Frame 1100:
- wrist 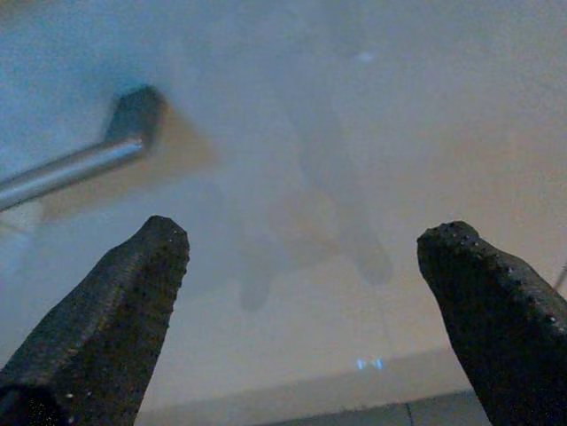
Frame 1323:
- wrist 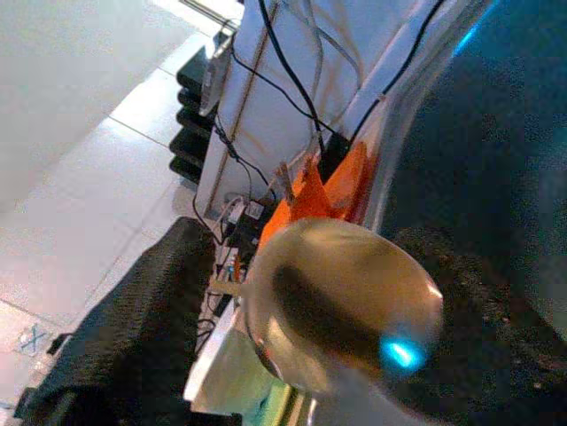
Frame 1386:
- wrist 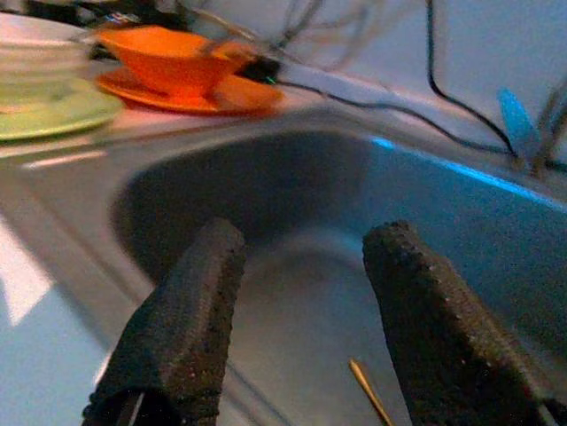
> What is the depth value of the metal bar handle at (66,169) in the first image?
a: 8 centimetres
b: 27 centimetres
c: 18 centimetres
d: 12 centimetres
d
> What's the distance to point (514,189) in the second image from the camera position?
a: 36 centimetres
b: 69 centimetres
a
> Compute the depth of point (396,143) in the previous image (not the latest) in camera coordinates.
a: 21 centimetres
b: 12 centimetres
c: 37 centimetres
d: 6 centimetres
c
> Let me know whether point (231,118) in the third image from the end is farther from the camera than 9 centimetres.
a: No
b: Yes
b
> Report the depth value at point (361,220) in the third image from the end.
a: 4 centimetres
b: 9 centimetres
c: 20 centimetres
c
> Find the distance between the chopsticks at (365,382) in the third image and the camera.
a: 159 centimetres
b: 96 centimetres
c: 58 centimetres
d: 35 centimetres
d
